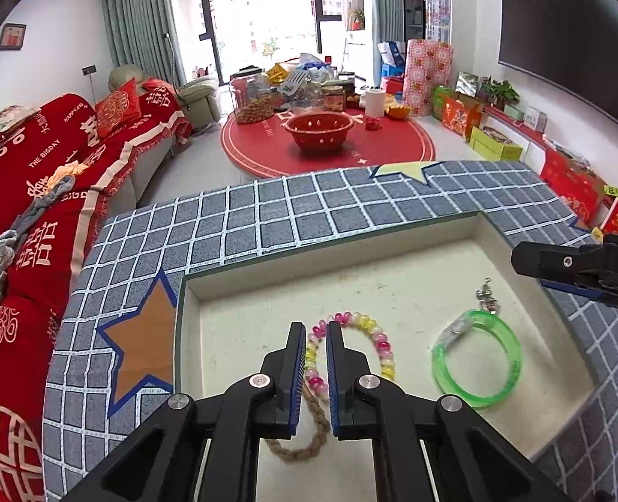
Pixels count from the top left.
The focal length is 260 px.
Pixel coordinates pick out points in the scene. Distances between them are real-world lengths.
est. distance the spot at (238, 222) to the spot at (478, 244): 267mm
range to the spot at (428, 246): 237mm
depth to the spot at (268, 44): 3294mm
